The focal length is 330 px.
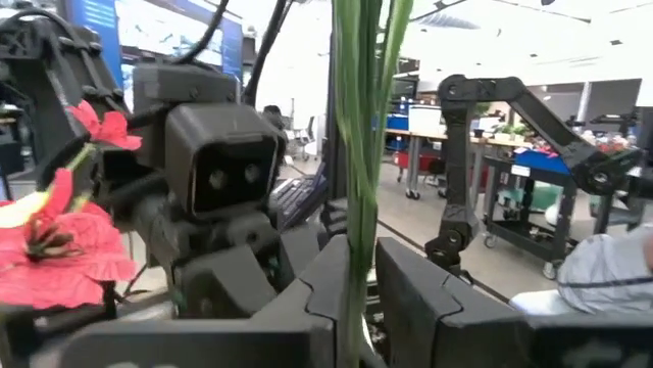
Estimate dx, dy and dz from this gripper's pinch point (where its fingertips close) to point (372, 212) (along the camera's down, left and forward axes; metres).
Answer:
(-0.011, -0.003, -0.008)

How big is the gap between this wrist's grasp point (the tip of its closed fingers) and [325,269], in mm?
32

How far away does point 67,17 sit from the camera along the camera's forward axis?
0.67 m

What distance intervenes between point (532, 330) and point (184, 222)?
158 mm

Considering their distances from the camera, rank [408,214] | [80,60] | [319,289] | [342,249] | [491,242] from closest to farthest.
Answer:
1. [319,289]
2. [342,249]
3. [80,60]
4. [491,242]
5. [408,214]

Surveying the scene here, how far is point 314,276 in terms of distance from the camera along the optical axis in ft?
0.25

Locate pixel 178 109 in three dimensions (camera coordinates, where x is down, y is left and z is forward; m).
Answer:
(-0.037, 0.073, 0.159)

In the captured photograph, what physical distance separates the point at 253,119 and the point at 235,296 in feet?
0.28

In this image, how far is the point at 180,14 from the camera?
0.96 metres

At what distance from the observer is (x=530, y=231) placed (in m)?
3.01

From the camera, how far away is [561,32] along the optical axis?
4915 millimetres

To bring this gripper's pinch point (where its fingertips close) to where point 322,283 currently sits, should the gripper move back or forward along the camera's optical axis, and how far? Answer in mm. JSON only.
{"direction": "back", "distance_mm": 38}

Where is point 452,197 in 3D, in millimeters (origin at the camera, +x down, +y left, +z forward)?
(19, -224, 598)

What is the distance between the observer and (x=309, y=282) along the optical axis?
0.236 feet

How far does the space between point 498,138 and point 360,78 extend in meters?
3.78

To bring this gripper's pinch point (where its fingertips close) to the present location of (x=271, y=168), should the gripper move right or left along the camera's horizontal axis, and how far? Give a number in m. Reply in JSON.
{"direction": "left", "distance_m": 0.040}

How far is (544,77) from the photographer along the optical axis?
16.620ft

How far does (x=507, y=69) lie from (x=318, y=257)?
20.015 feet

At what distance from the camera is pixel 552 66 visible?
5012 mm

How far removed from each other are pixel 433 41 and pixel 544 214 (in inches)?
134.70

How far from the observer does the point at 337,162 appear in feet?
1.58

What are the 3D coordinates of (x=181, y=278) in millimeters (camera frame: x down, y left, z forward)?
(40, 65, 143)

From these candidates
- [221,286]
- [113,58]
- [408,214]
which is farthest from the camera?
[408,214]

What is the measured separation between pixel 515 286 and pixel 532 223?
967 mm

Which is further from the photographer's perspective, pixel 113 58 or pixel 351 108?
pixel 113 58

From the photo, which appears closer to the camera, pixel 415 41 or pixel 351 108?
pixel 351 108

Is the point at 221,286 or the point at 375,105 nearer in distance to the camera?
the point at 375,105
